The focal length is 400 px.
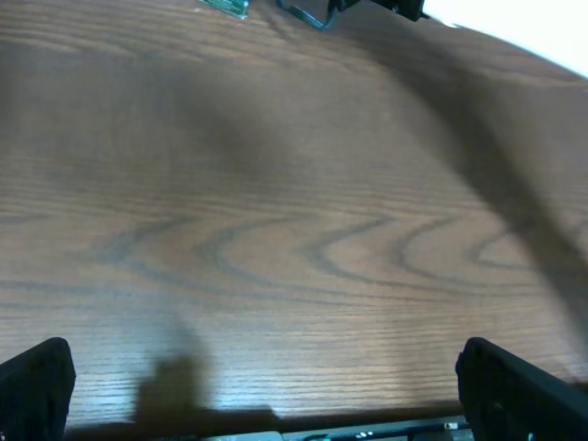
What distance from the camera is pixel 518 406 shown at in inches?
2.93

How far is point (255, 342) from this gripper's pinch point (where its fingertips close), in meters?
0.315

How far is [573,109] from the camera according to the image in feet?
1.874

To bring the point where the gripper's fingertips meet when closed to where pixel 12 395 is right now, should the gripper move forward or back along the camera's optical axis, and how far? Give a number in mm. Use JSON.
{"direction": "back", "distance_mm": 21}

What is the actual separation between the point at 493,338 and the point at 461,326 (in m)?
0.042

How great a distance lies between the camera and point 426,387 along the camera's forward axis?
434 millimetres

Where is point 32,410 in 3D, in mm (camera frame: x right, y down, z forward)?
(-56, 41, 80)

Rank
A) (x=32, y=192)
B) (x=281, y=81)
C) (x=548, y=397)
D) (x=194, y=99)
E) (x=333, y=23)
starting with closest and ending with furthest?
(x=548, y=397)
(x=32, y=192)
(x=194, y=99)
(x=281, y=81)
(x=333, y=23)

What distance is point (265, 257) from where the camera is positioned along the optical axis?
0.416 metres

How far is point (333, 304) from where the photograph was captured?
425 mm

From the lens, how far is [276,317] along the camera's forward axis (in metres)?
0.406

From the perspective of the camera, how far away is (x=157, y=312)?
1.234ft

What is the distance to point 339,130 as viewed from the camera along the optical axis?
0.470 metres

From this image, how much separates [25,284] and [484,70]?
598 mm

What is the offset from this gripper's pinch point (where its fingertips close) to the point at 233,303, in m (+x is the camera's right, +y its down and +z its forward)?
(-0.053, 0.049, 0.303)

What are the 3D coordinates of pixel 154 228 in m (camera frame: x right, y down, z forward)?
(-0.141, 0.008, 0.392)

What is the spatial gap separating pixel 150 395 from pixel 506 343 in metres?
0.391

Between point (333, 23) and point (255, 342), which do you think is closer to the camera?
point (255, 342)

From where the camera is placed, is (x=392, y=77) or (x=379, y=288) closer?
(x=379, y=288)

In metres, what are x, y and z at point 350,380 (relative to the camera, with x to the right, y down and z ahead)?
(0.058, 0.164, 0.413)

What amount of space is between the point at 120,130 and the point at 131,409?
27.5 cm

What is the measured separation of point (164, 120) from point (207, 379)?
0.883 ft

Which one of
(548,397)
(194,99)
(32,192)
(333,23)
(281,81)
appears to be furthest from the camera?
(333,23)

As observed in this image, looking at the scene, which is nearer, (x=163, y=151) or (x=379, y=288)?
(x=163, y=151)

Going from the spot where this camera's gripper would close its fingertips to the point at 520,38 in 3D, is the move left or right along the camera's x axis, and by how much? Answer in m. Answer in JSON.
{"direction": "right", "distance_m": 0.139}

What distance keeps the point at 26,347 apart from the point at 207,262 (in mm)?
181

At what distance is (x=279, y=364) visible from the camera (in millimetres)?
398
